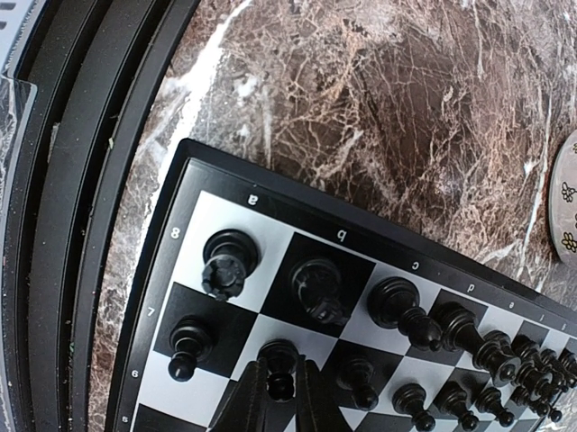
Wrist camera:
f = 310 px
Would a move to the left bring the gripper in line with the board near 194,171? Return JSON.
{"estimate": true}

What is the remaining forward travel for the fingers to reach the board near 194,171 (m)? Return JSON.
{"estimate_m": 0.030}

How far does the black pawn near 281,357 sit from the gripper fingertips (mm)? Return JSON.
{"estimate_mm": 6}

